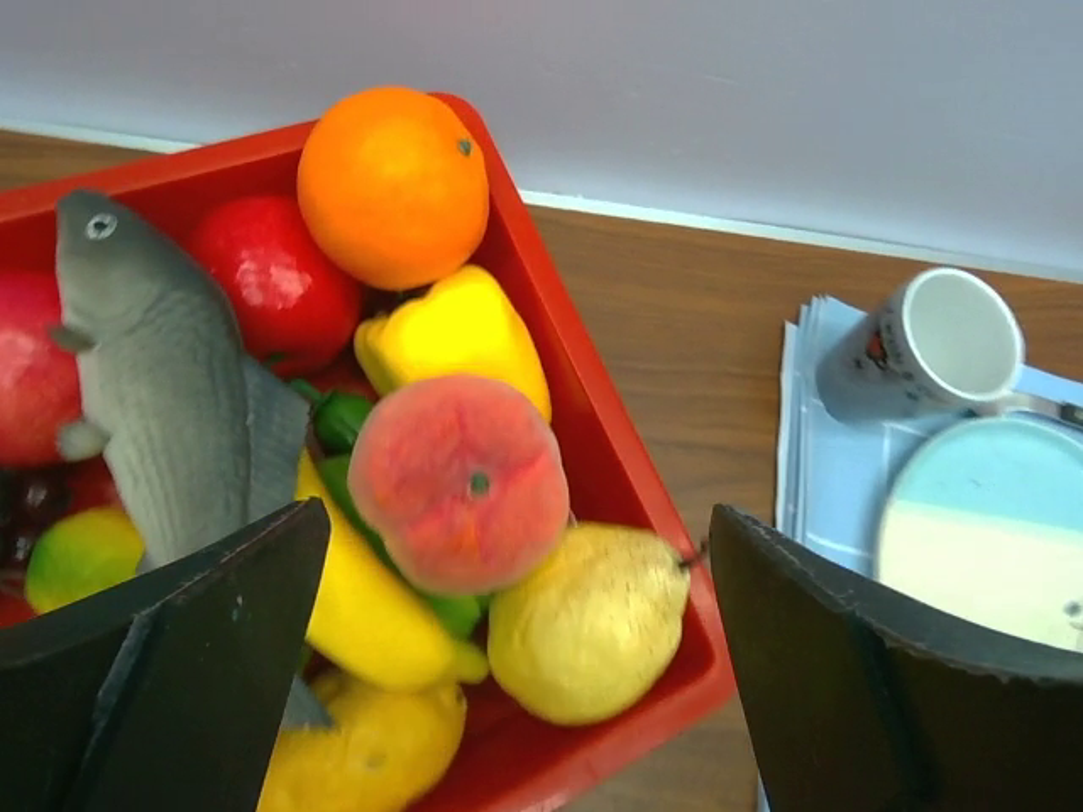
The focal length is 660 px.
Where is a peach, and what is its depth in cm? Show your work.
Pixel: (457, 477)
Opposite edges: (399, 389), (526, 573)
Size in pixels = sqrt((526 - 399)**2 + (573 - 389)**2) = 224 px
True size ~ 7.7 cm
Distance = focal length * true size / size in pixels = 660 * 7.7 / 224 = 22.7 cm
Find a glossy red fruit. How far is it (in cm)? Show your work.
Pixel: (295, 303)
Opposite edges: (217, 207), (335, 355)
Size in pixels = sqrt((335 - 217)**2 + (355 - 207)**2) = 189 px
True size ~ 7.5 cm
Distance = focal length * true size / size in pixels = 660 * 7.5 / 189 = 26.2 cm
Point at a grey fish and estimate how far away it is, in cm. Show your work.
Pixel: (197, 432)
Opposite edges: (61, 429), (232, 310)
Size in pixels = sqrt((232 - 61)**2 + (429 - 310)**2) = 208 px
True size ~ 6.9 cm
Distance = focal length * true size / size in pixels = 660 * 6.9 / 208 = 21.9 cm
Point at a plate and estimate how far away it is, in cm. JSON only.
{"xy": [984, 511], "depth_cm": 38.8}
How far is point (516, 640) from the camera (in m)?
0.241
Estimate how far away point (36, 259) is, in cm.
25.8
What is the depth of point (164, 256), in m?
0.233
